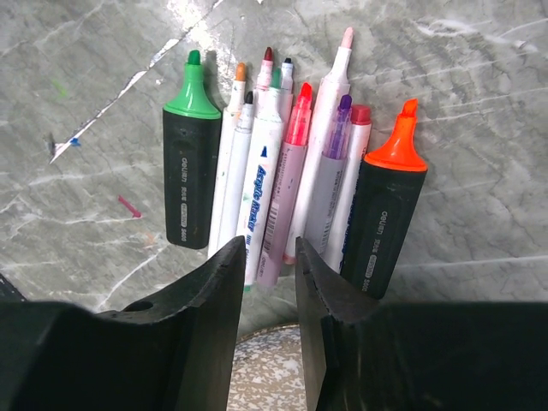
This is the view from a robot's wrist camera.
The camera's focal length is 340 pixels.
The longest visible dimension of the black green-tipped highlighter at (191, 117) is 98 mm.
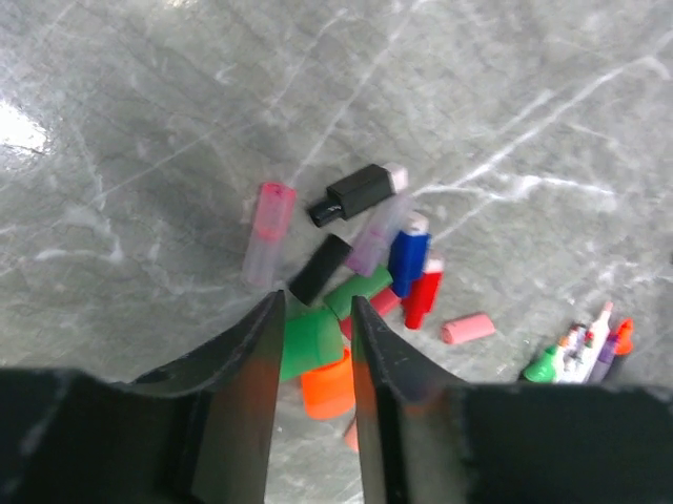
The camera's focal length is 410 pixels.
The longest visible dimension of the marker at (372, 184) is 42 mm.
